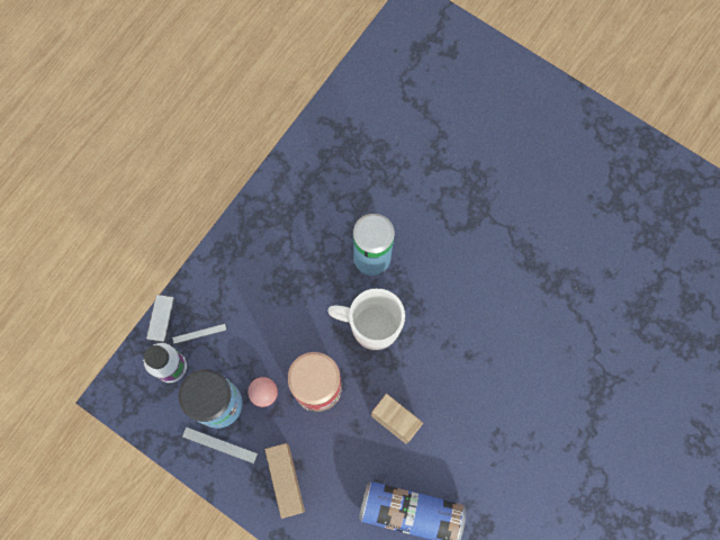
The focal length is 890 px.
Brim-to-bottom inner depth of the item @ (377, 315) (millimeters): 79 millimetres
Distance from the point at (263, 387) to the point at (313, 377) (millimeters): 109 millimetres
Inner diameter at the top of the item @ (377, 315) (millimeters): 66 millimetres
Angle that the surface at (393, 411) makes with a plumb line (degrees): 90°
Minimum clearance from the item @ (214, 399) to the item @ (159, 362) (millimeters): 31 millimetres
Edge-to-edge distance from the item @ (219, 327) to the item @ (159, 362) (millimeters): 10 millimetres
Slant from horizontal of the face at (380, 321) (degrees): 0°
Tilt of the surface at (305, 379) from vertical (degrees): 90°
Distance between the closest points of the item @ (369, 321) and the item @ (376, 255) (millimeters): 38 millimetres
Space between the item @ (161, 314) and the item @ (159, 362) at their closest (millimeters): 9 millimetres
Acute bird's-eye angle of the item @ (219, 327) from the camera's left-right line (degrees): 15°
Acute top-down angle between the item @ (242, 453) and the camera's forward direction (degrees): 71°
